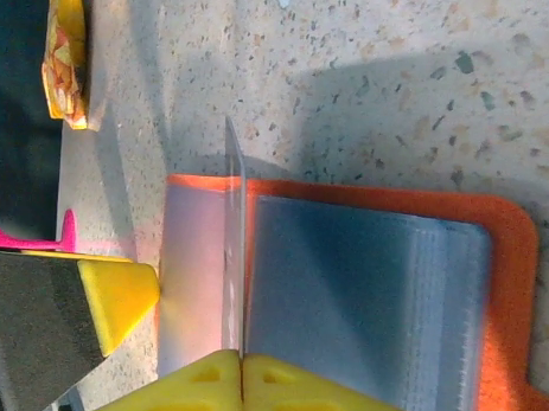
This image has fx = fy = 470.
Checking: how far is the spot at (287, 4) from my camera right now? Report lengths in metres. 0.142 m.
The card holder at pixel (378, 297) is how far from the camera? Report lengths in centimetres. 9.8 cm.
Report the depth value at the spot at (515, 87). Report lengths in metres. 0.083 m.
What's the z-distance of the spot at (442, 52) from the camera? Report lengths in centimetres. 9.5 cm.
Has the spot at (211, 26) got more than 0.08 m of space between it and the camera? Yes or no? Yes.
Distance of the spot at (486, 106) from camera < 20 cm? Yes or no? Yes.
